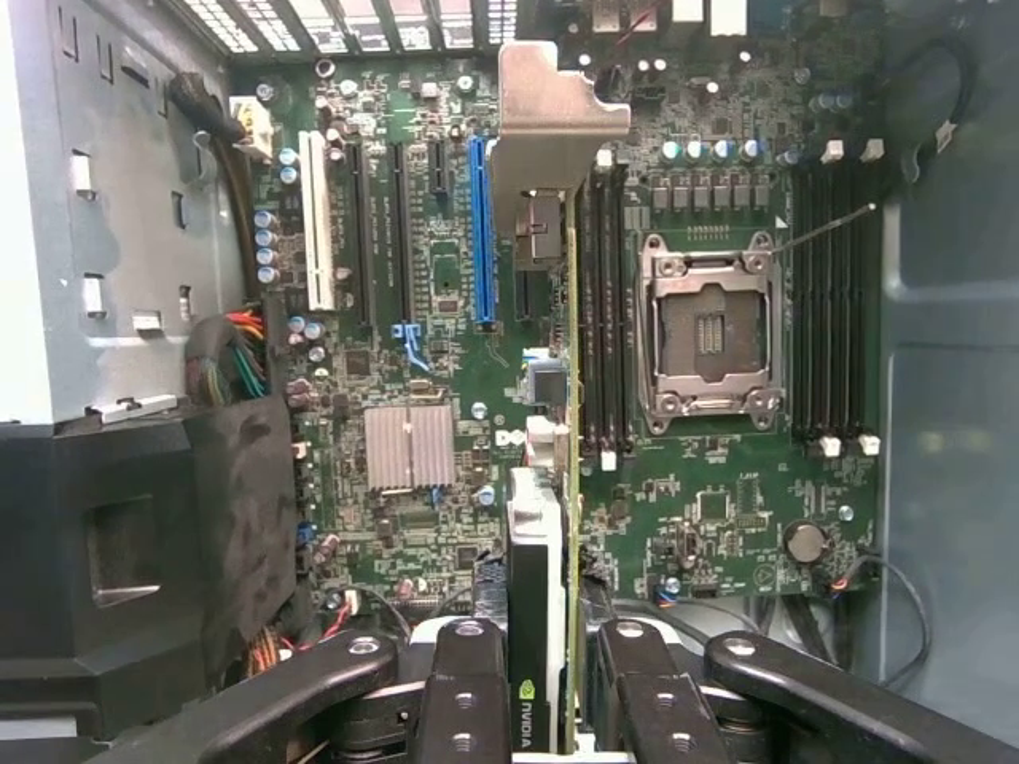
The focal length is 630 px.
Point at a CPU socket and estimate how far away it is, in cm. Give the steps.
Pixel: (709, 325)
Edges: (707, 252), (712, 414)
Size in the image = √((712 − 707)² + (414 − 252)²) = 162 px
Actual size ≈ 8.3 cm
Distance = focal length × actual size ÷ size in the image = 630 × 8.3 ÷ 162 = 32.3 cm
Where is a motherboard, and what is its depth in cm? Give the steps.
Pixel: (723, 357)
Edges: (281, 314), (876, 291)
Size in the image = √((876 − 281)² + (314 − 291)²) = 595 px
Actual size ≈ 30.7 cm
Distance = focal length × actual size ÷ size in the image = 630 × 30.7 ÷ 595 = 32.5 cm
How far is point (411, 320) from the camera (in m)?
0.319
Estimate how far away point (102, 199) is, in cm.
20.8
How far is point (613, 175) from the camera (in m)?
0.309
